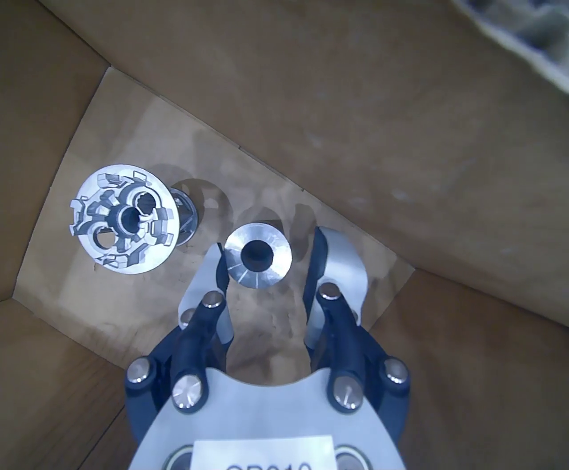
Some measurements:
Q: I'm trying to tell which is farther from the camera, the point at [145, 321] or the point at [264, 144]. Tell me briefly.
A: Looks like the point at [145, 321].
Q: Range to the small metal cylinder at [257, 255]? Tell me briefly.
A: About 0.122 m from the camera.
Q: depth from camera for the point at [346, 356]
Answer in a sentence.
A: It's 0.066 m away.
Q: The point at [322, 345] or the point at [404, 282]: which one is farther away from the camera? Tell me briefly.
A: Farther: the point at [404, 282]
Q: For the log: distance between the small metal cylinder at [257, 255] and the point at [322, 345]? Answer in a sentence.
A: That's roughly 0.060 m.
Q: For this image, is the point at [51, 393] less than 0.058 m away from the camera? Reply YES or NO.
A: NO
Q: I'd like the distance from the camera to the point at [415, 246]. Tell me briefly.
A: About 0.127 m from the camera.
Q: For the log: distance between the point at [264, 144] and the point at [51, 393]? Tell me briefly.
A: approx 0.231 m
